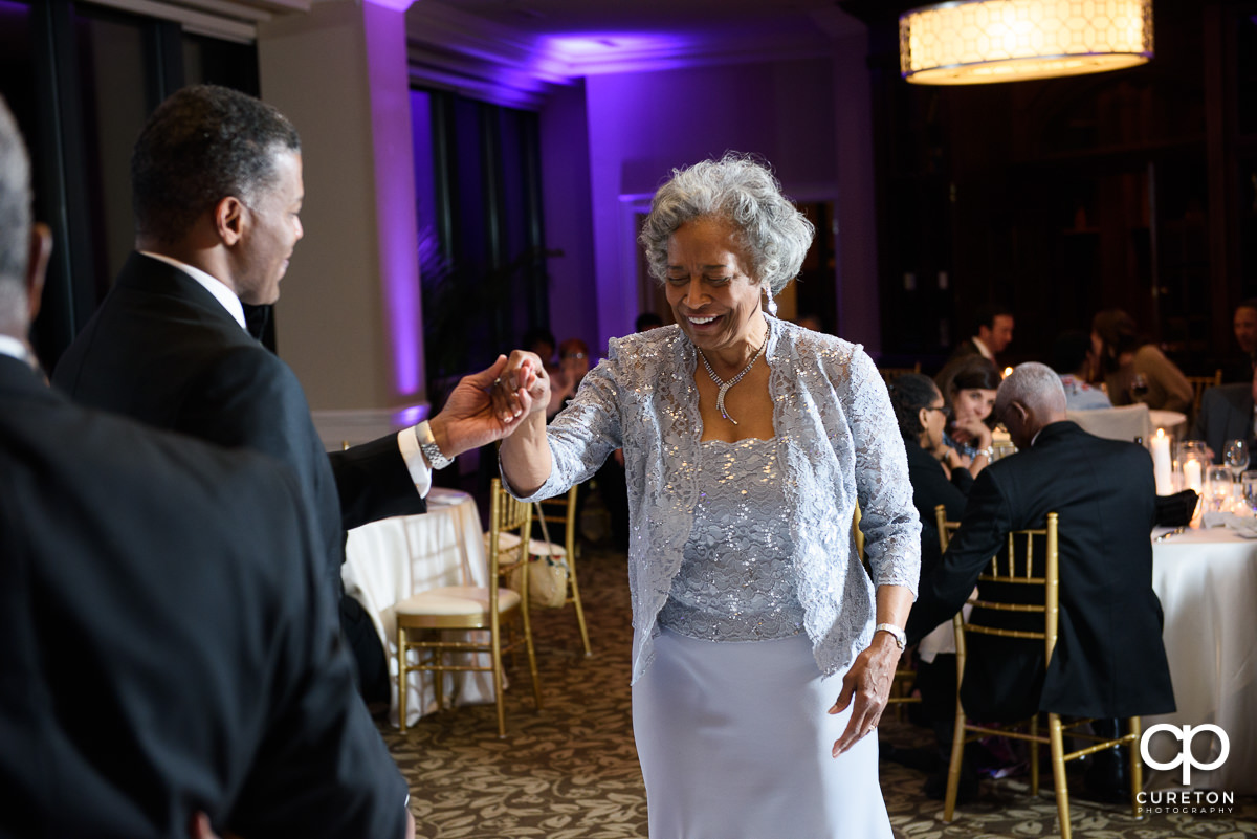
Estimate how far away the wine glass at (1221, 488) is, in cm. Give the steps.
Opposite edges: (1220, 464), (1218, 511)
True span ≈ 17.4 cm
Span in pixels = √((1220 − 1218)² + (511 − 464)²) = 47 px
Focal length ≈ 1220 px
Depth = focal length × true span / span in pixels = 1220 × 17.4 / 47 = 451.7 cm
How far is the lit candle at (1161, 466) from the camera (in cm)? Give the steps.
Opposite edges: (1159, 428), (1163, 495)
True span ≈ 26.9 cm
Span in pixels = √((1163 − 1159)² + (495 − 428)²) = 67 px
Depth = focal length × true span / span in pixels = 1220 × 26.9 / 67 = 489.8 cm
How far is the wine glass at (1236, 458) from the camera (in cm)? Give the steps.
Opposite edges: (1235, 439), (1238, 482)
True span ≈ 16.9 cm
Span in pixels = √((1238 − 1235)² + (482 − 439)²) = 43 px
Depth = focal length × true span / span in pixels = 1220 × 16.9 / 43 = 479.5 cm
